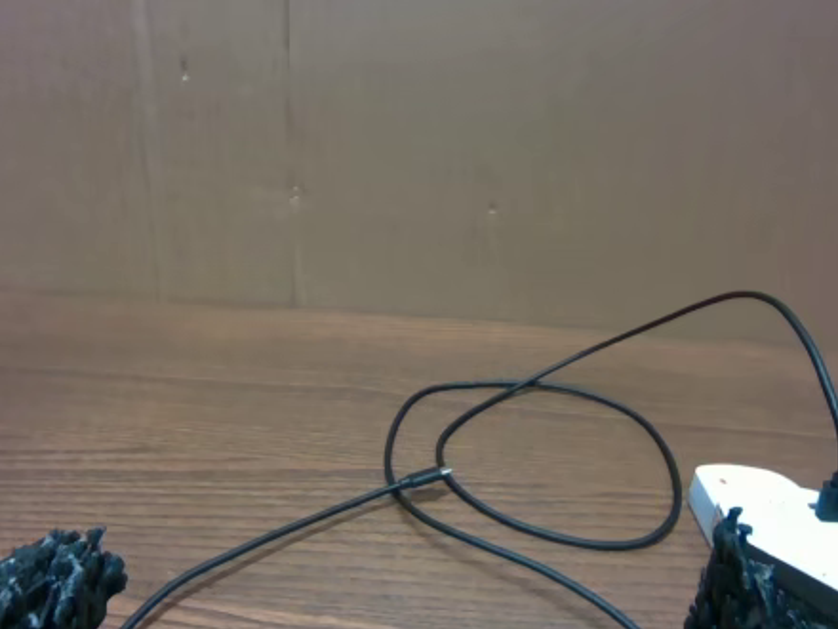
[request] How far does the TCP still need to travel forward to reach the level of the connector @ (837, 496)?
A: 240 mm B: 104 mm C: 158 mm D: 366 mm
[reply] C: 158 mm
[request] Lateral offset direction of the connector @ (837, 496) relative to the TCP: left or right?
A: left B: right
[reply] B: right
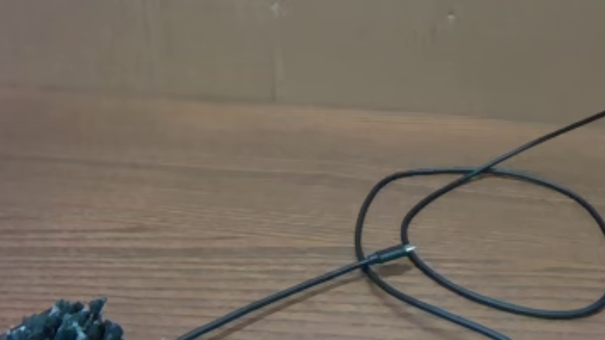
[request] How far does the TCP still need to travel forward to reach the level of the connector @ (396, 252)?
A: 459 mm B: 247 mm
[reply] B: 247 mm
[request] Lateral offset direction of the connector @ (396, 252) relative to the TCP: left or right?
A: left B: right
[reply] B: right
